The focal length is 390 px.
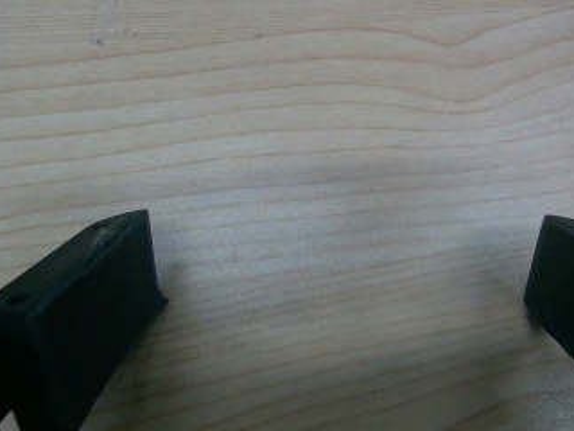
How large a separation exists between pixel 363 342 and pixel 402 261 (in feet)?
0.08

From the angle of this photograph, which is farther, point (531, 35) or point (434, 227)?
point (531, 35)

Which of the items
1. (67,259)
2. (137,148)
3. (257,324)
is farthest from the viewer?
(137,148)

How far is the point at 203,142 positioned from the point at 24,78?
0.07 metres

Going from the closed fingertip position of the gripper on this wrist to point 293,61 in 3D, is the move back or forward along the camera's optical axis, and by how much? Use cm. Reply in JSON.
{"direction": "forward", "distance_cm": 1.9}

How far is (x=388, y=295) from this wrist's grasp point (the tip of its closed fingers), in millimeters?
22

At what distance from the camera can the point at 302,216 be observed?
0.356 ft

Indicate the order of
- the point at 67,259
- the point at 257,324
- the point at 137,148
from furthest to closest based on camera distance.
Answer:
the point at 137,148 → the point at 257,324 → the point at 67,259

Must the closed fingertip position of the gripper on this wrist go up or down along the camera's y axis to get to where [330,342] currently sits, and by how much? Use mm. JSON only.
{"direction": "down", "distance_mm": 23}

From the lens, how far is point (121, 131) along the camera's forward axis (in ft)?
0.40

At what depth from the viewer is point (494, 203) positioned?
0.11m

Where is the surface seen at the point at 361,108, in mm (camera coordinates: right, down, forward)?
(24, -34, 123)

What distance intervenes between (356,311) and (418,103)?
0.229ft

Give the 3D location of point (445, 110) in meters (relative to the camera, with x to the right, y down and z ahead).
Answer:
(0.051, -0.033, 0.121)

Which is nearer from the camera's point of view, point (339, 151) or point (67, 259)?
point (67, 259)

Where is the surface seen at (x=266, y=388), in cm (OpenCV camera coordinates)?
(-0.5, 4.0, 9.1)

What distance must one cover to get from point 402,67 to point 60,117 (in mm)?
112

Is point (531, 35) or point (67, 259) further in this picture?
point (531, 35)

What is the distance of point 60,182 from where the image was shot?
0.380 feet

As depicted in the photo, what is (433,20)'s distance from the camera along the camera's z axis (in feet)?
0.45

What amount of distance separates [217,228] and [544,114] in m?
0.11

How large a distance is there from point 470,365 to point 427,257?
2.8 centimetres

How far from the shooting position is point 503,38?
133 mm

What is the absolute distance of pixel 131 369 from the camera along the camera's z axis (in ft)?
0.31

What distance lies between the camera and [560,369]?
3.47 inches

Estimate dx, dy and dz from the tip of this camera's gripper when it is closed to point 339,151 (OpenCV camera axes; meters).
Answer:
(0.001, -0.027, 0.004)

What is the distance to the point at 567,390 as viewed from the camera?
8.6 centimetres
